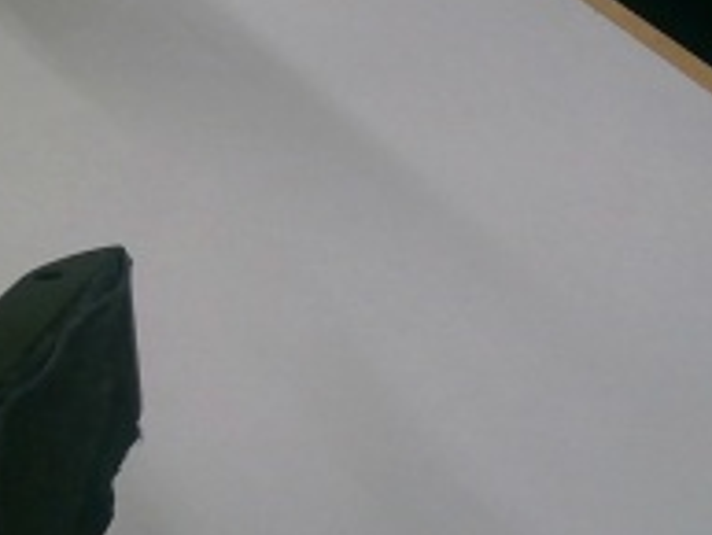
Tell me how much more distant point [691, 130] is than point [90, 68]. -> Point [691, 130] sits 12.5 cm further back.
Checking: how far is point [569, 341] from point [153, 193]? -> My estimate is 13.2 cm.
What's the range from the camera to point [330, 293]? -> The camera is 22.5 cm from point [330, 293].
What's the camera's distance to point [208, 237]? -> Roughly 22.5 cm from the viewpoint.
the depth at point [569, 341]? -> Roughly 24.5 cm.
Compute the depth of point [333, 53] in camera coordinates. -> Somewhere near 32.1 cm.
